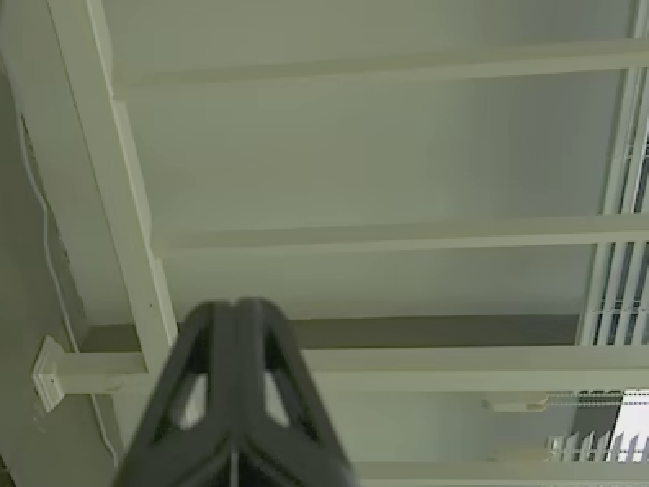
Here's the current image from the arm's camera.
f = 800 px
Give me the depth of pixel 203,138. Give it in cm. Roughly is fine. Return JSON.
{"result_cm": 106}
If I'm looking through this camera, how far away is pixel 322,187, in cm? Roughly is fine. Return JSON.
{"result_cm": 111}
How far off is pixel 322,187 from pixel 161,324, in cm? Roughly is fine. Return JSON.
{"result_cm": 33}
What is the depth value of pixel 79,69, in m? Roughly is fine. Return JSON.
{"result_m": 0.71}
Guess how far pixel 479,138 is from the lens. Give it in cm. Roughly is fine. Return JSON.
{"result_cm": 106}
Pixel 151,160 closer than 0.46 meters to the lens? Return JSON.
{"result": false}
